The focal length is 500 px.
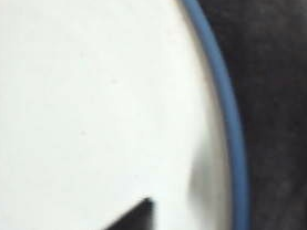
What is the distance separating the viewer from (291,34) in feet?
0.423

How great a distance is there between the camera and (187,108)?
0.125m

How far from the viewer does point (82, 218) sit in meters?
0.159

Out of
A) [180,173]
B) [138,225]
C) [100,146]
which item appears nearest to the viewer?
[138,225]

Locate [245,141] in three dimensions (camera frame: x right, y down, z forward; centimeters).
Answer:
(2.5, 0.7, 13.7)

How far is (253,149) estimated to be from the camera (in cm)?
13.6

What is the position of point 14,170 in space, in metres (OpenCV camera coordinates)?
(-0.046, 0.018, 0.177)

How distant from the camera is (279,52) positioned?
131mm

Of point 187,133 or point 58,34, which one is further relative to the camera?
point 58,34

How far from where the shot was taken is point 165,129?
0.133 m

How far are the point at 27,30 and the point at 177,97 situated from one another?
66mm

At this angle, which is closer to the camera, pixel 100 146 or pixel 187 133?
pixel 187 133

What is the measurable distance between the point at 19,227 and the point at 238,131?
88 millimetres

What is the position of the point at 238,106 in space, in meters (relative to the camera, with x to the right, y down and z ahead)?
(0.023, -0.002, 0.138)

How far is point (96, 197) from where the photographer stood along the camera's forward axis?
0.509 ft

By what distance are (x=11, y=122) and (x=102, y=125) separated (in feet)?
0.126

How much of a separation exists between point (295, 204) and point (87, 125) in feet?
0.216

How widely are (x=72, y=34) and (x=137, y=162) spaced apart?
45 mm

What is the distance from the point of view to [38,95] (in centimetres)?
16.7

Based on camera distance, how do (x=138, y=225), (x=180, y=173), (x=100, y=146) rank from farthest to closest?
(x=100, y=146)
(x=180, y=173)
(x=138, y=225)

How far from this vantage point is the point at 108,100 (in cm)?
15.0

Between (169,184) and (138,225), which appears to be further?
(169,184)

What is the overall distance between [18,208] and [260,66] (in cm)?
9.4
